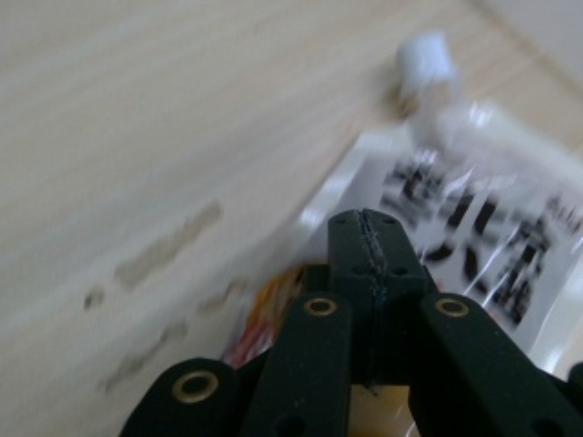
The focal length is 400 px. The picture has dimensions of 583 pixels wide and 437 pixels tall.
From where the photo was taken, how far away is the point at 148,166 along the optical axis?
14.2 centimetres

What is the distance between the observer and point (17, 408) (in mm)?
117

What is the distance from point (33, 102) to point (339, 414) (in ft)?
0.517

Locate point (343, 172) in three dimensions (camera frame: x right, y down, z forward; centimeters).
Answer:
(1.9, -1.7, 14.1)

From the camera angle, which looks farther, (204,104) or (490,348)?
(204,104)

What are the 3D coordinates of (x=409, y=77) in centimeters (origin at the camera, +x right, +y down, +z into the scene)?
(4.3, -5.2, 14.2)

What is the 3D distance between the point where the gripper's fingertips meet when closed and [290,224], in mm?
30

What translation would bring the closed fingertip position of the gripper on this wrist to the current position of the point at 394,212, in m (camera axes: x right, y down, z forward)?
(0.016, -0.010, 0.023)

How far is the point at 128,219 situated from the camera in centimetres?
13.6

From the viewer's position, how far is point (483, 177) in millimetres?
140

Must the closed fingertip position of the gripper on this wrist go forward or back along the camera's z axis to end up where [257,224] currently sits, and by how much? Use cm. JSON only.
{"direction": "forward", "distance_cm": 2.3}

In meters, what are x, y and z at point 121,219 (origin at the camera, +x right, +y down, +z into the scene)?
(-0.056, 0.000, 0.136)

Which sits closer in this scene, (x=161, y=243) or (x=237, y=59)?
(x=161, y=243)

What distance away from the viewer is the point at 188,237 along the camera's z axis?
0.134 m

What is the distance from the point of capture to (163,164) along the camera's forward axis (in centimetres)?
14.3

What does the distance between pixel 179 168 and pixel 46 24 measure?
0.085 metres

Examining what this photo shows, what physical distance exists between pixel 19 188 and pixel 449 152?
0.151 metres

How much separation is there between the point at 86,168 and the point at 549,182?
0.546 ft

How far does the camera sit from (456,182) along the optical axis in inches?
5.47

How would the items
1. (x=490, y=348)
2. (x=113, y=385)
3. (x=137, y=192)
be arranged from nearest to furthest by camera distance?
(x=490, y=348)
(x=113, y=385)
(x=137, y=192)

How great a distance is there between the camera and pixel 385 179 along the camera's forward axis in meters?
0.140

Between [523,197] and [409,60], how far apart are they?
6.6 cm

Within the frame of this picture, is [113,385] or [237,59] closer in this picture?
[113,385]

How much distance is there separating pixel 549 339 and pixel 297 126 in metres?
0.113

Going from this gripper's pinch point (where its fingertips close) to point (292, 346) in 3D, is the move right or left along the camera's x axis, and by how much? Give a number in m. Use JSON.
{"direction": "left", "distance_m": 0.019}

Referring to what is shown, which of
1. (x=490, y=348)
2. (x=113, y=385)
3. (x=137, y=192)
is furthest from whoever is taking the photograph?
(x=137, y=192)

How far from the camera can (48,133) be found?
0.147m
